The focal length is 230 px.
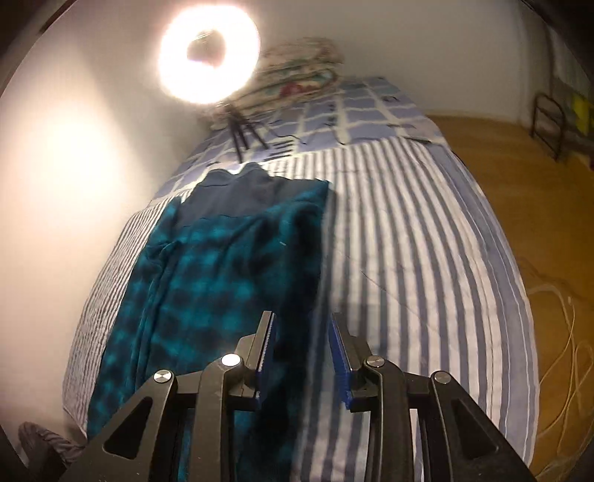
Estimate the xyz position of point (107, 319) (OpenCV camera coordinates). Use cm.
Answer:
(-45.5, 15.2, 38.2)

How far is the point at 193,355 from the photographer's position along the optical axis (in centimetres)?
26.0

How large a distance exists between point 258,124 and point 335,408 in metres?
0.963

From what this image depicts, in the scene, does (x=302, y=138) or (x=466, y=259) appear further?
(x=302, y=138)

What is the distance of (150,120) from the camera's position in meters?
0.690

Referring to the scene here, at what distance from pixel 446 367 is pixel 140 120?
1147mm

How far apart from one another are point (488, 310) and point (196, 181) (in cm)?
76.5

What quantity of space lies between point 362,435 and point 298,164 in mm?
497

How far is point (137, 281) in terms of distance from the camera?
1.199 feet

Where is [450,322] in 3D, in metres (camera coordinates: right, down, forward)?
(0.161, 0.071, 0.197)

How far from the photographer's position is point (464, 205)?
27.9 centimetres

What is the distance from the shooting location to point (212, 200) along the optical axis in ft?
1.536

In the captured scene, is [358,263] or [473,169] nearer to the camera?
[358,263]

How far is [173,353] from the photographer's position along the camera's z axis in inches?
10.67

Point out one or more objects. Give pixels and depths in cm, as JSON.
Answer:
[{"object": "striped bedcover", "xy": [427, 260], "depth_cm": 25.0}]

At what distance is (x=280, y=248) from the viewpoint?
307 millimetres

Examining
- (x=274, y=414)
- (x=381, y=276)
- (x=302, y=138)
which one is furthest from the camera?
(x=302, y=138)

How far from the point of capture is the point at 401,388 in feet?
0.200
